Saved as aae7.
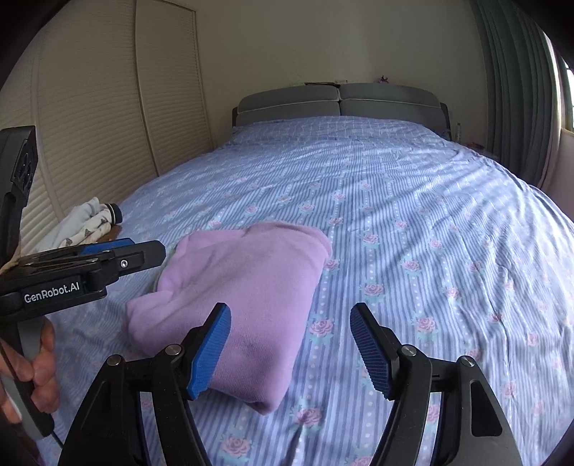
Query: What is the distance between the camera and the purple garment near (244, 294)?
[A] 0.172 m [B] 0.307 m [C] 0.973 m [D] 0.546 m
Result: [A] 0.172 m
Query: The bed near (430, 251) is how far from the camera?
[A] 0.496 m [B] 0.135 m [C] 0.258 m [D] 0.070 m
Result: [C] 0.258 m
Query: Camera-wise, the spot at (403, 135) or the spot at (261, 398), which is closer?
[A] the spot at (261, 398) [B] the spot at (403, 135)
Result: [A] the spot at (261, 398)
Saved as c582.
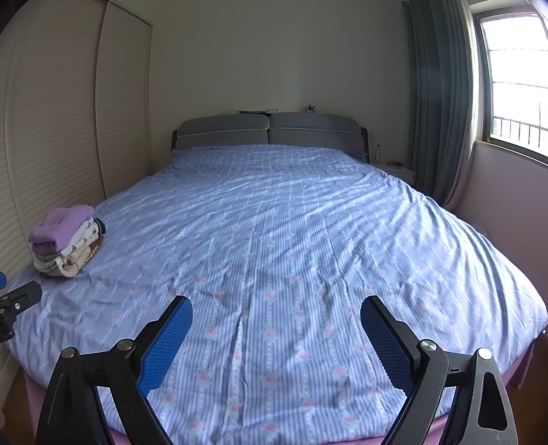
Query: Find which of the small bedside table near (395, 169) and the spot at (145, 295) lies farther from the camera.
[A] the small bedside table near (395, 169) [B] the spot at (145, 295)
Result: [A] the small bedside table near (395, 169)
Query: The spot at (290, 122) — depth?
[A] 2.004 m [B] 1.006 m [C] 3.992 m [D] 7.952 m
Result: [A] 2.004 m
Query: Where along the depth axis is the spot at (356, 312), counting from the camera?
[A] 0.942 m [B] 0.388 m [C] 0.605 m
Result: [B] 0.388 m
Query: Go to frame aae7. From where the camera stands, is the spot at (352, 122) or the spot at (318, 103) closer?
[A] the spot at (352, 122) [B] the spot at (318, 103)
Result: [A] the spot at (352, 122)
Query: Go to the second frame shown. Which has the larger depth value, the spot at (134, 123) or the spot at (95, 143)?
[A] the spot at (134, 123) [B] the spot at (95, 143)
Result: [A] the spot at (134, 123)
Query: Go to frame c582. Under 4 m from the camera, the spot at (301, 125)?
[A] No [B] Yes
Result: [B] Yes
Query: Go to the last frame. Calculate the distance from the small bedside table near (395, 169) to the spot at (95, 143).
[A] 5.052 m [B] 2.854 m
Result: [B] 2.854 m
